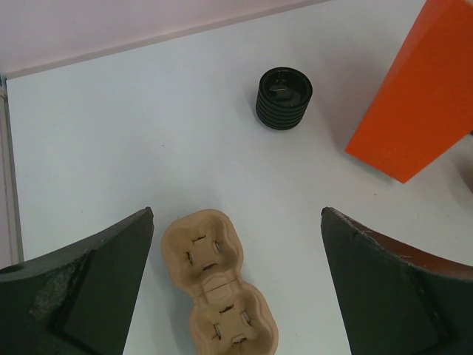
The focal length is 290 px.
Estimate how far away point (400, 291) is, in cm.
7.7
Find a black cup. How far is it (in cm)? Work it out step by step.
Pixel: (284, 90)
Opposite edges: (270, 126), (293, 69)
Size in pixels = sqrt((293 - 270)^2 + (126 - 69)^2) = 61 px
True size ≈ 10.6 cm
Distance = focal length * true size / size in pixels = 290 * 10.6 / 61 = 50.4 cm
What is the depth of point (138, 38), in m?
0.609
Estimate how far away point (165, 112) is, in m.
0.544
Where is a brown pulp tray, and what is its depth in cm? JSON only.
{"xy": [232, 321], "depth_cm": 40.1}
